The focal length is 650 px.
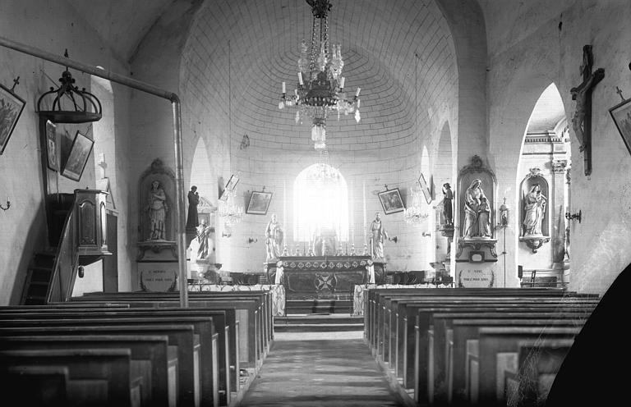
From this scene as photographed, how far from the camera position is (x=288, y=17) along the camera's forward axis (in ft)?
53.6

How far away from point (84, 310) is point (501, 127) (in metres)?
9.47

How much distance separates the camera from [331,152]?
19.9 meters

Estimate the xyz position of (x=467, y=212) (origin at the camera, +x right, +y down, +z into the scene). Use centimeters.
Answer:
(294, 17, 1267)

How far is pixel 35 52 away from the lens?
4.50 meters

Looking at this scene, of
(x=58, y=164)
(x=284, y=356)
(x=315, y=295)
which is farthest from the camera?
(x=315, y=295)

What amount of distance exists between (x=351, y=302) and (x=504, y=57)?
5.49 metres

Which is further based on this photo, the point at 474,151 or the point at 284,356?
the point at 474,151

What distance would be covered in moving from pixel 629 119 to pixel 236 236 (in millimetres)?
12844

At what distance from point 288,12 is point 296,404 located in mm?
13022

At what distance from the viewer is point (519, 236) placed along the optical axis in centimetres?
1594

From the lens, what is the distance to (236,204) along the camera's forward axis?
18.2 m

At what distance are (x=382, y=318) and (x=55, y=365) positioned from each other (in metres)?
4.38

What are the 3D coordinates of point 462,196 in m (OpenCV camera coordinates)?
(2.87, -0.14, 12.78)

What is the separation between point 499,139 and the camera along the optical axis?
41.9ft

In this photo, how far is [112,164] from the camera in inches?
462

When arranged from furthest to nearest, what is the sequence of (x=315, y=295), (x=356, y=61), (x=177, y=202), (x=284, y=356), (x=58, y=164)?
(x=356, y=61) > (x=315, y=295) > (x=58, y=164) > (x=284, y=356) > (x=177, y=202)

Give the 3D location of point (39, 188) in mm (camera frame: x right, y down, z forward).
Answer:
(-3382, -186, 7988)

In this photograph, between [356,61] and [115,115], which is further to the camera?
[356,61]

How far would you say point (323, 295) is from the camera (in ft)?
46.7

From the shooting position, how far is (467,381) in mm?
3754

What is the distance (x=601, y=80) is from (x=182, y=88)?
311 inches

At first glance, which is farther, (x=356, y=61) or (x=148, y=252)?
(x=356, y=61)
